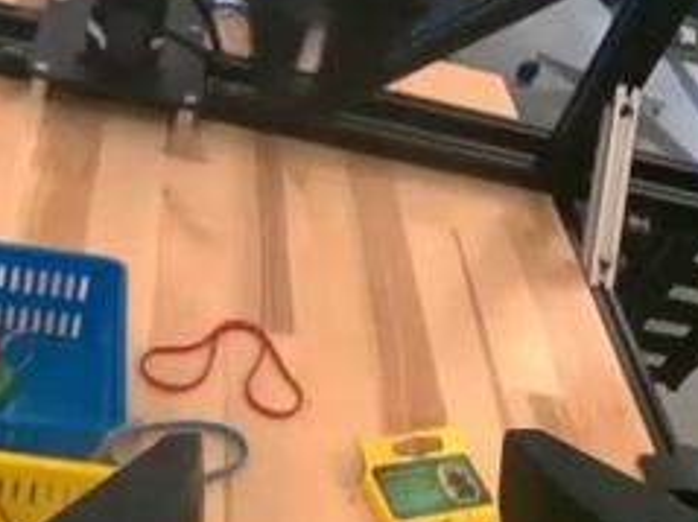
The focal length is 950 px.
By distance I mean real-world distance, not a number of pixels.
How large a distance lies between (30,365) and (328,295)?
0.665 ft

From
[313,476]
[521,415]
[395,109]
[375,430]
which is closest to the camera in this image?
[313,476]

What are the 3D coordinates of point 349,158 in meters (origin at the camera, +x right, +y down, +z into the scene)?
(-0.002, -0.079, 0.743)

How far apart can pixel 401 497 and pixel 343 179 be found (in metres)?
0.29

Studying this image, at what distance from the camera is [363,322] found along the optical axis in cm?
60.4

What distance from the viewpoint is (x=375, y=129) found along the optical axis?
0.76m

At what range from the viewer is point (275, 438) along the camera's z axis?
1.667 feet

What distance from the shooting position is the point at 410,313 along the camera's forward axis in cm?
62.7

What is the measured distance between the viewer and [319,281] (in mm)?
620

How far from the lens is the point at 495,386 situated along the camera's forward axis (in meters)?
0.60

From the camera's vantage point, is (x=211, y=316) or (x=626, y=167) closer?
(x=211, y=316)

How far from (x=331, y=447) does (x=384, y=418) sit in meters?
0.04

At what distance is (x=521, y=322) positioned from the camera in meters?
0.66

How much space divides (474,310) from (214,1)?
32.8cm

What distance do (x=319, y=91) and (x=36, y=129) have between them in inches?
11.58

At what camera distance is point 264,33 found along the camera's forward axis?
0.43m

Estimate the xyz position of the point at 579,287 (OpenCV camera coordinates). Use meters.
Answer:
(0.169, 0.020, 0.713)

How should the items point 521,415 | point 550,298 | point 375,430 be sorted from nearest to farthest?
point 375,430
point 521,415
point 550,298

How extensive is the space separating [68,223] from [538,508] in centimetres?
52.8

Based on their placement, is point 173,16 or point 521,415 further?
point 173,16

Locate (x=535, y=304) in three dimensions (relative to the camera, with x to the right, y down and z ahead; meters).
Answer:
(0.130, 0.032, 0.679)

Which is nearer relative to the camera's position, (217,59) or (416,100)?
(217,59)

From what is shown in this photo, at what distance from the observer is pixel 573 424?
0.60 metres
